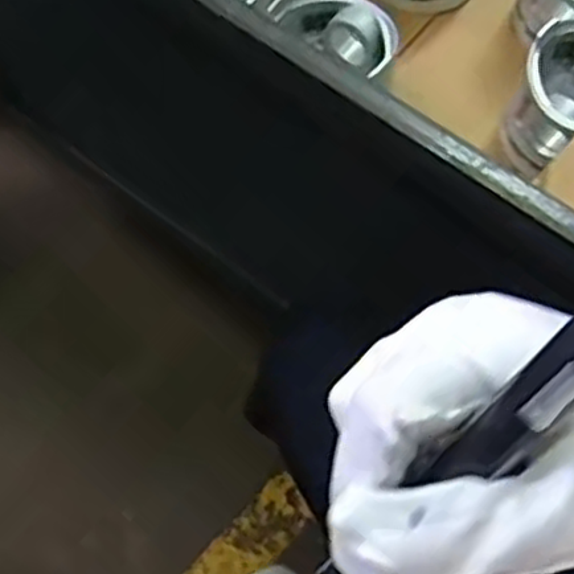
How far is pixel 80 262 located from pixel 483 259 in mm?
947

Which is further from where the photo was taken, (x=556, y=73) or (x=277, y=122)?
(x=556, y=73)

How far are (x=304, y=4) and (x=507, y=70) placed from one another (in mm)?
191

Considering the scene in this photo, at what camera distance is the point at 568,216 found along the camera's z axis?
48.6 centimetres

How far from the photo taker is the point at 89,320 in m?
1.43

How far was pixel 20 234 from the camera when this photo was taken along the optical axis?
1.36 meters

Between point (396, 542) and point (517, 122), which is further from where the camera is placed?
point (517, 122)

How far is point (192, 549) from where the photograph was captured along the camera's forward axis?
1.06 meters

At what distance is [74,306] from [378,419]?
4.142ft

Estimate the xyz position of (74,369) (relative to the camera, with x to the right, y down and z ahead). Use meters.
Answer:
(-0.361, 0.140, 1.456)

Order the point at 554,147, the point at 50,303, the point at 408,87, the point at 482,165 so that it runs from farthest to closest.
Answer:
the point at 50,303 > the point at 408,87 > the point at 554,147 > the point at 482,165

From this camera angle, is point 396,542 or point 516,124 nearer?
point 396,542

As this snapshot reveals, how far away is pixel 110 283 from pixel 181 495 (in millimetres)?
449

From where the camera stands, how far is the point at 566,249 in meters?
0.49

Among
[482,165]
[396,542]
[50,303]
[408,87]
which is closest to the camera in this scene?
[396,542]

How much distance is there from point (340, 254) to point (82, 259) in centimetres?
82.8

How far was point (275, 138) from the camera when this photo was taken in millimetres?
612

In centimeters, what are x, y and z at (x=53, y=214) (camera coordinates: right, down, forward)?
(-36.8, -11.4, 134.3)

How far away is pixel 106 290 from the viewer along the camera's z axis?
1403 mm

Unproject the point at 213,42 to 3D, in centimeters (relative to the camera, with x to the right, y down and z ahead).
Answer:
(-5.0, -16.7, 58.2)

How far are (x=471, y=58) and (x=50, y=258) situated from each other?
0.85m

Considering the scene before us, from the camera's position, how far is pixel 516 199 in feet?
1.61

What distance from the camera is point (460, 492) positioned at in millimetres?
209
